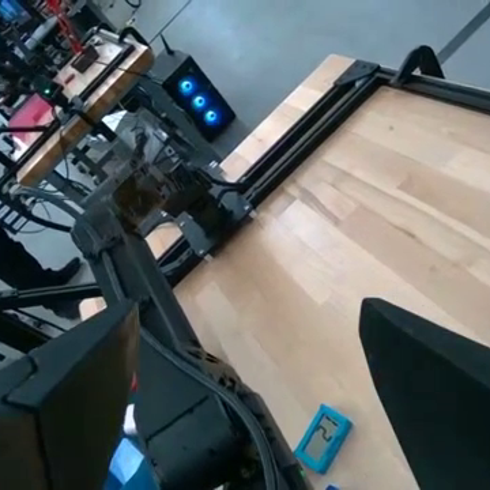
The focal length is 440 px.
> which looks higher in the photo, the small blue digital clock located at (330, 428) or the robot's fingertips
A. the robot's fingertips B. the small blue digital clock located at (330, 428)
A.
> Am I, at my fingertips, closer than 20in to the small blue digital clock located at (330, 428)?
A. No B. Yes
B.
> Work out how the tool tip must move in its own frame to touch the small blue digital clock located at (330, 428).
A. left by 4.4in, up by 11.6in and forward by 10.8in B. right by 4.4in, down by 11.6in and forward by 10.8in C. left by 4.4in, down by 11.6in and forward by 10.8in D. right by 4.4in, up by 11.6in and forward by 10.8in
B.
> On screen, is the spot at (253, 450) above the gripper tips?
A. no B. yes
A.
